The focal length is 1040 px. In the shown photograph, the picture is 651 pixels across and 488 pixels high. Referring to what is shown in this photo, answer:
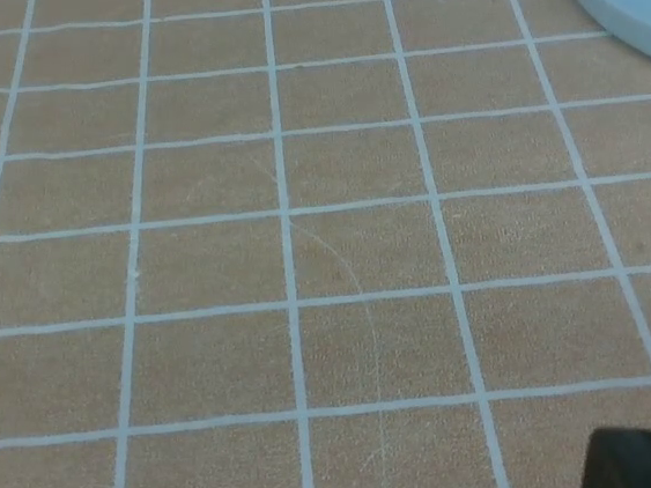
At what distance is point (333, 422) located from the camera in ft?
0.92

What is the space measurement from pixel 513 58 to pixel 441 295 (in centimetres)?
12.7

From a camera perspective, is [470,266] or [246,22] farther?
[246,22]

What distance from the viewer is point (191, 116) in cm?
38.2

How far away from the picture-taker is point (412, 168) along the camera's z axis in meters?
0.36

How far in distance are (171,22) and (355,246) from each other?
153 millimetres

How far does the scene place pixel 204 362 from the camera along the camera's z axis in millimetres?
298

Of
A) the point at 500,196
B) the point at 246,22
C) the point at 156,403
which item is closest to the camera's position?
the point at 156,403

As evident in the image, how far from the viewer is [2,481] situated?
0.890 feet

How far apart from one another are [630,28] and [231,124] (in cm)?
15.0

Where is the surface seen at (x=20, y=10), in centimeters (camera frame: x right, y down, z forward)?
(-13.0, -9.9, 43.9)

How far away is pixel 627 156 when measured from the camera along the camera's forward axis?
1.167 ft

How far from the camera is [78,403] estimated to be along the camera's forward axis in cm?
28.9

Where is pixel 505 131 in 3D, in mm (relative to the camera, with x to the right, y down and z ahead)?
(63, -39, 369)

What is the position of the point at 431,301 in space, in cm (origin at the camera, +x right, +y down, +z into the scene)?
(3.2, 1.7, 31.2)

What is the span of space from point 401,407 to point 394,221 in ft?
0.24

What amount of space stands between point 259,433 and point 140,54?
19.2cm

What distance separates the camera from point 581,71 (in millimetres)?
392

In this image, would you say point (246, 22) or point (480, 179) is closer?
point (480, 179)

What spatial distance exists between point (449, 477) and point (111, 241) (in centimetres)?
13.6

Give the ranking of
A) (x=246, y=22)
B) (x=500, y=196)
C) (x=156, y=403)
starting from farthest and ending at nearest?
(x=246, y=22), (x=500, y=196), (x=156, y=403)

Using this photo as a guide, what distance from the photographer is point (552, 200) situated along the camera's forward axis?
34.2 centimetres
